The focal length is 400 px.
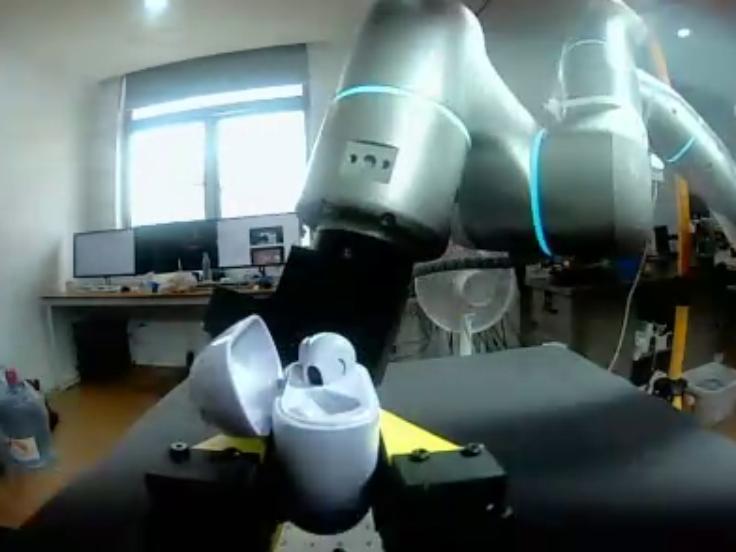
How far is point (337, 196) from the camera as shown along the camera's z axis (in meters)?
0.201

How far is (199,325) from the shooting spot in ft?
9.089

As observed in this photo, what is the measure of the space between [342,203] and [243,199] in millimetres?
2910

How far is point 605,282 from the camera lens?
1.405 metres

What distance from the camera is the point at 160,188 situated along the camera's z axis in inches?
112.97

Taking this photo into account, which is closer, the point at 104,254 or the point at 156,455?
the point at 156,455

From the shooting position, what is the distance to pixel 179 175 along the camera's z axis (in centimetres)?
286.7

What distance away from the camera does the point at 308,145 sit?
2.857 metres

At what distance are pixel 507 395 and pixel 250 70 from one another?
3.041 meters

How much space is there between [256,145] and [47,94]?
5.860 feet

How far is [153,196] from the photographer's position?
9.420 feet

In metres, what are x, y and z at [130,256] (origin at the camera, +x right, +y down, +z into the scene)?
(-1.689, -0.133, 2.461)

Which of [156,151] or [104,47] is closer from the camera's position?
[104,47]

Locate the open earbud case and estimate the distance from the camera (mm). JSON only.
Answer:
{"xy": [310, 402], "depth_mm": 87}

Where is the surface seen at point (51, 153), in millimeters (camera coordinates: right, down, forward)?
(-2361, -928, 2167)

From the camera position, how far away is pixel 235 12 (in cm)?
211.9

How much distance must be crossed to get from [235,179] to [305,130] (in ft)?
2.170

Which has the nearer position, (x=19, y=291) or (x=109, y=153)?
(x=19, y=291)
